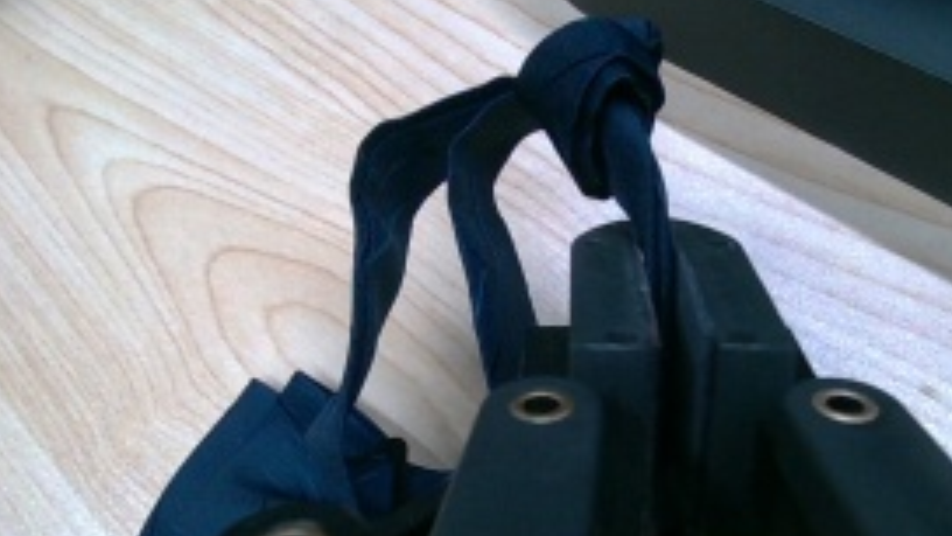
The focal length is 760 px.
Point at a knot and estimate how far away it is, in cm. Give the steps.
Position in the image: (589, 71)
Edges: (551, 134), (658, 61)
Apparent span = √((658 − 551)² + (134 − 61)²) = 130 px
Actual span ≈ 1.7 cm
Depth = focal length × actual span / apparent span = 760 × 1.7 / 130 = 9.9 cm
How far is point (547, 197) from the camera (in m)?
0.15
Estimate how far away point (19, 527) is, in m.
0.13
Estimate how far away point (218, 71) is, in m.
0.19
